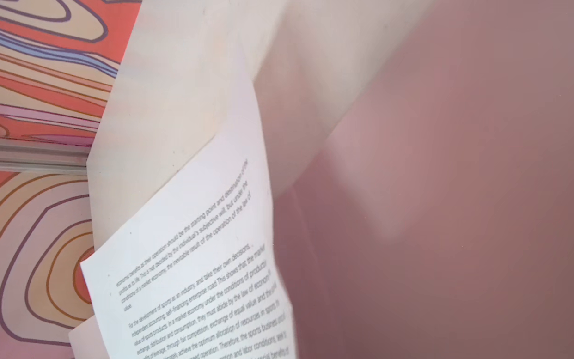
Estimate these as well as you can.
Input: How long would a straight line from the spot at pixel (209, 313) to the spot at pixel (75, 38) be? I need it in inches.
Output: 14.1 in
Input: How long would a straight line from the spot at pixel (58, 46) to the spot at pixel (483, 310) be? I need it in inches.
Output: 18.0 in
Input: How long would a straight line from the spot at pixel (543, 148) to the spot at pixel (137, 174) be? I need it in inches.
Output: 12.2 in
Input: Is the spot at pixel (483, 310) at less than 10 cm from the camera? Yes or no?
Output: Yes
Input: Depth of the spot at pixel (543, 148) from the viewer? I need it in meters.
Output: 0.068 m
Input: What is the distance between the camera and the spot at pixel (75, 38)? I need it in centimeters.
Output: 36.8 cm
